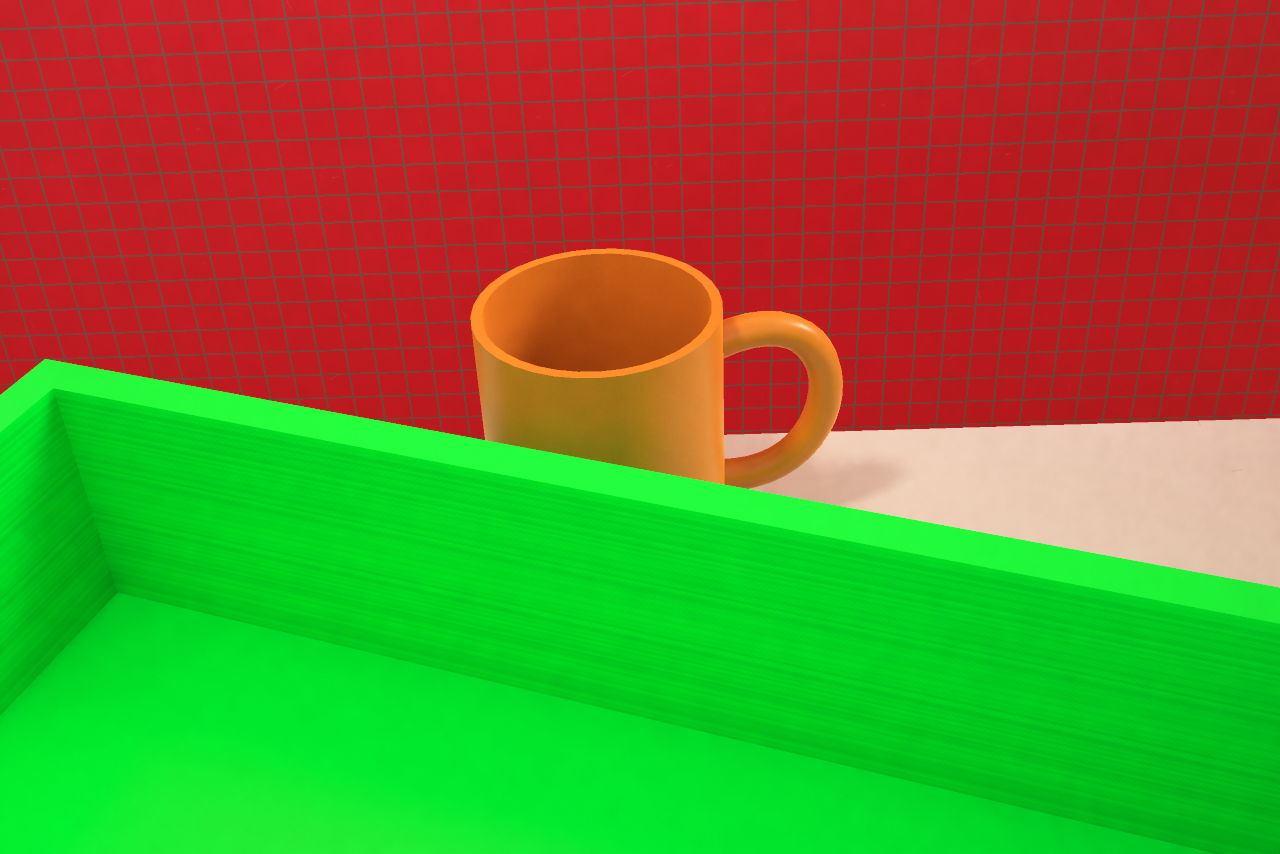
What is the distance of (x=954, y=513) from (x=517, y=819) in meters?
0.172

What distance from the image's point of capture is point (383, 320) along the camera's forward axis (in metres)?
0.746

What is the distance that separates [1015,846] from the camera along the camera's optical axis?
1.171ft

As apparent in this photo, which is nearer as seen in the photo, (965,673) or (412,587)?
(965,673)

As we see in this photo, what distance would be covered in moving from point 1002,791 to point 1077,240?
1.351 ft

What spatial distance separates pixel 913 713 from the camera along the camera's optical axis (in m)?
0.361

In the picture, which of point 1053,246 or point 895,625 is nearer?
point 895,625

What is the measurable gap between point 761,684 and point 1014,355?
1.391 ft

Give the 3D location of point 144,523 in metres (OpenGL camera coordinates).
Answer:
(-0.138, -0.027, -0.423)

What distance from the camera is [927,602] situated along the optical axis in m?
0.341

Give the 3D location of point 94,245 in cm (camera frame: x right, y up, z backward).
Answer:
(-26.0, 8.6, -72.3)

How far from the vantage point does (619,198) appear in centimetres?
70.7

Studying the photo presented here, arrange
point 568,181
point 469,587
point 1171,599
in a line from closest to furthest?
point 1171,599 → point 469,587 → point 568,181

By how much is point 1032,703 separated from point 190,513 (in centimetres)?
22.6

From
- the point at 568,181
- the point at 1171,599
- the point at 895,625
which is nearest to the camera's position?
the point at 1171,599

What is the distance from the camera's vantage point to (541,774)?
1.251 ft

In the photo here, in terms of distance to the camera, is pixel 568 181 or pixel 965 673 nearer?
pixel 965 673

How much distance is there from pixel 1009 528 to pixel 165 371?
18.45 inches

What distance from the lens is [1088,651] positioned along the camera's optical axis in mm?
333

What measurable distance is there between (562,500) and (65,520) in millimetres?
151

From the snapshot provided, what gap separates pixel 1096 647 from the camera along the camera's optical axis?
331 mm

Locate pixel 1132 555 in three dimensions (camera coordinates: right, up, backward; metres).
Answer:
(0.144, -0.038, -0.445)

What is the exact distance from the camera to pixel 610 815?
1.212ft
